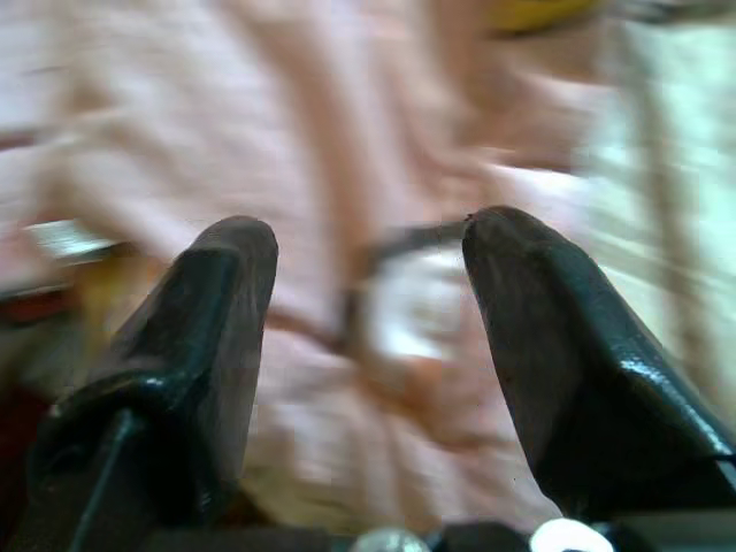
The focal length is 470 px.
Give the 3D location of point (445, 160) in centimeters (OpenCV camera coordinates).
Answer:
(2.9, -3.9, 16.3)

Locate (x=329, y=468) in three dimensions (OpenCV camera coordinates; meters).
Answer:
(-0.011, 0.065, 0.149)

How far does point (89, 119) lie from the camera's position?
0.479 feet

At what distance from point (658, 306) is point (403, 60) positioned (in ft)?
0.415

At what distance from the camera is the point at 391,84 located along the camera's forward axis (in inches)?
6.31

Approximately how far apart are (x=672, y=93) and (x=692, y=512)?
0.656 feet

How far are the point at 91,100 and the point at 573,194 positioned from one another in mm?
162

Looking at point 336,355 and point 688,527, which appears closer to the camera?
point 688,527

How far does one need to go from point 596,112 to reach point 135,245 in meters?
0.160

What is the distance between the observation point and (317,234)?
0.498ft

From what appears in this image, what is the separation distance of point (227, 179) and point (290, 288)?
4.0 cm

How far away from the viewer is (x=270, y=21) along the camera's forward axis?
15.3 cm

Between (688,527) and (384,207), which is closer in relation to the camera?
(688,527)

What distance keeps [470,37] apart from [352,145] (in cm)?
6.0

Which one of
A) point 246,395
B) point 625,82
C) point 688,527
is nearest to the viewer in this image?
point 688,527

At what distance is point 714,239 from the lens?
0.559ft

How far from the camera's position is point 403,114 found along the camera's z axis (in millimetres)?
160

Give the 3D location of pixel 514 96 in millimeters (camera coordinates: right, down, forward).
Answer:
(53, -61, 161)

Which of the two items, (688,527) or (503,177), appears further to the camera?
(503,177)

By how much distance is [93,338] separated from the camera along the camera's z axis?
5.82 inches

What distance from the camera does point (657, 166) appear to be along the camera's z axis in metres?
0.185

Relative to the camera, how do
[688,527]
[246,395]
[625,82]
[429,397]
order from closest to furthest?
[688,527] → [246,395] → [429,397] → [625,82]

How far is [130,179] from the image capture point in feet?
0.465
